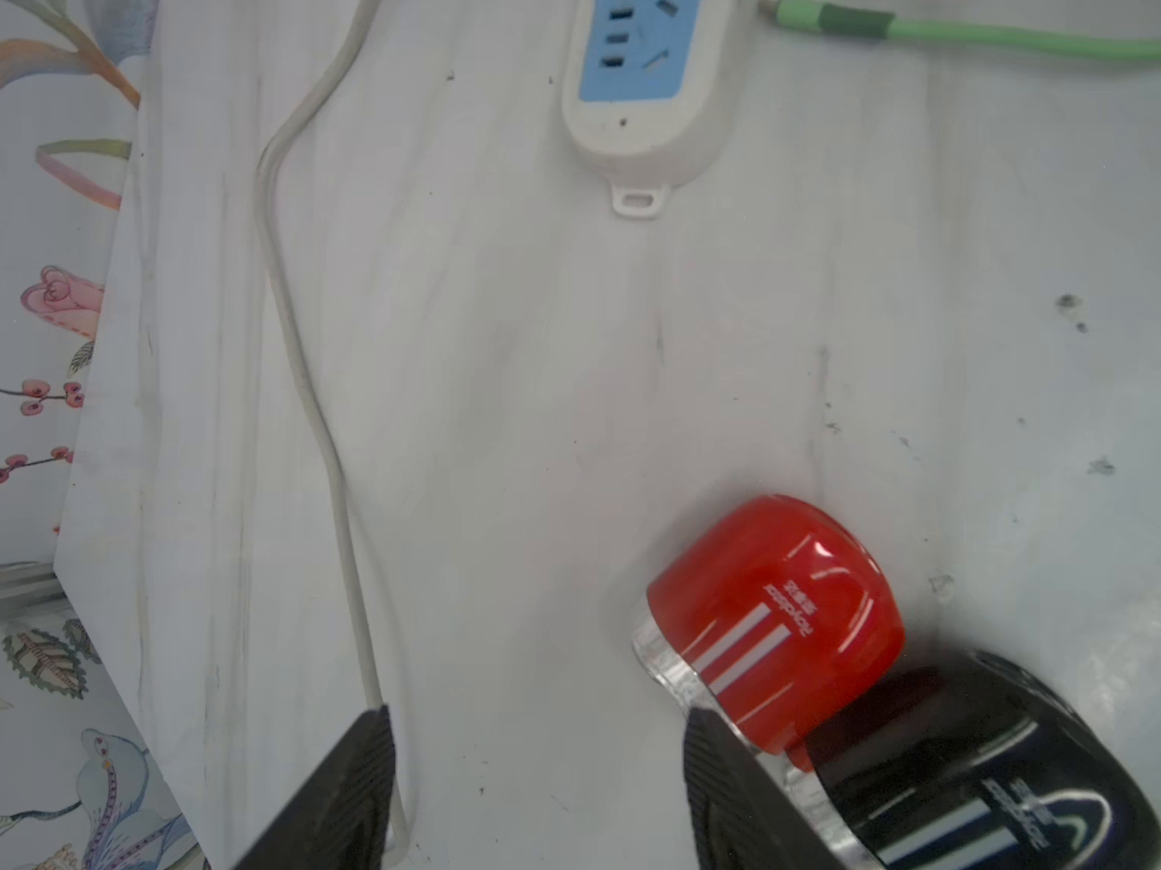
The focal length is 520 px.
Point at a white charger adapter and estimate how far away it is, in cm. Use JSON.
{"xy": [653, 68], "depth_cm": 15.1}
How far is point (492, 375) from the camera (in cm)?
21.8
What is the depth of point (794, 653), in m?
0.14
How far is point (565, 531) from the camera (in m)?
0.20
